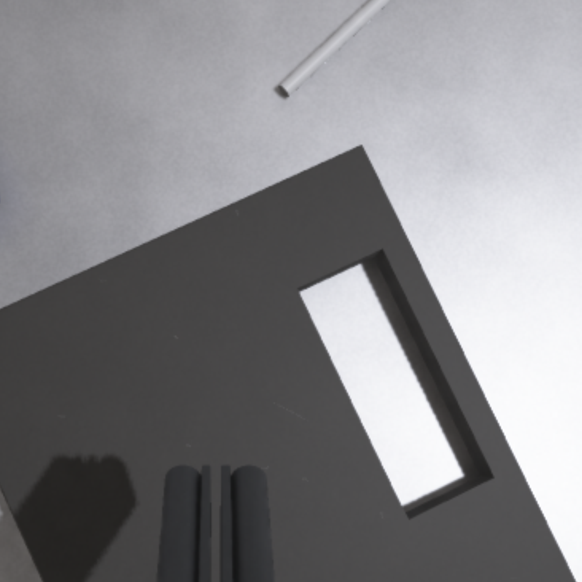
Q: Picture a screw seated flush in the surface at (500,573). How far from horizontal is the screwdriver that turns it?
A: 90°.
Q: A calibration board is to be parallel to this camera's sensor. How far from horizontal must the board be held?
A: 11°.
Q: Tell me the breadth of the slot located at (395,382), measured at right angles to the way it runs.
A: 2.0 cm.
